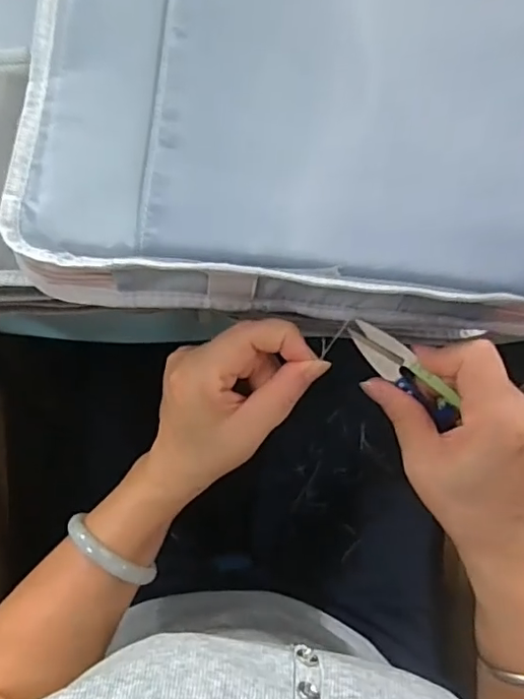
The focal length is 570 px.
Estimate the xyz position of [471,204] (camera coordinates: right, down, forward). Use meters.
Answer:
(0.107, -0.072, 0.321)

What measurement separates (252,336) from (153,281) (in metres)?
0.060

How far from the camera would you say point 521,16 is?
0.361 metres

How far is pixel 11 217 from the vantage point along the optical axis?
29.4cm

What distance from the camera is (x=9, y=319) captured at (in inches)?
20.22

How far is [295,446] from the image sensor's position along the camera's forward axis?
66.5cm

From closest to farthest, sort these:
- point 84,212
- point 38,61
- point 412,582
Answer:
point 84,212, point 38,61, point 412,582

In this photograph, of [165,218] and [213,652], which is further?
[165,218]

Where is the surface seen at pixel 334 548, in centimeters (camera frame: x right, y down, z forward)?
(7.1, 20.0, 55.6)

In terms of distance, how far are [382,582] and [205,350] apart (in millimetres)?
360

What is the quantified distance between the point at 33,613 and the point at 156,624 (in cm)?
13.5

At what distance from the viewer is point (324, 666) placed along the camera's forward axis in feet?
0.879

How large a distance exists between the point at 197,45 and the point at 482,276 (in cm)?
19.8

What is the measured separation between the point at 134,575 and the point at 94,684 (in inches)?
4.66

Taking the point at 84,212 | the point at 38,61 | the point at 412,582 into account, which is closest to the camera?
the point at 84,212

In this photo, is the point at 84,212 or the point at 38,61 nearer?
the point at 84,212

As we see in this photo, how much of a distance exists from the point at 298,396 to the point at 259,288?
2.44 inches

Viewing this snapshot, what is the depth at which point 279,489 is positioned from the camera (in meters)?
0.657

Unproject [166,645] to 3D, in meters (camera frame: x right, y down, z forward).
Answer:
(-0.047, 0.145, 0.259)

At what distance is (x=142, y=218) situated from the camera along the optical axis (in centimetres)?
30.0

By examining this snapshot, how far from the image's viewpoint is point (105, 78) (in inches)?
12.95

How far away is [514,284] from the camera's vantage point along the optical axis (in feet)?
1.015
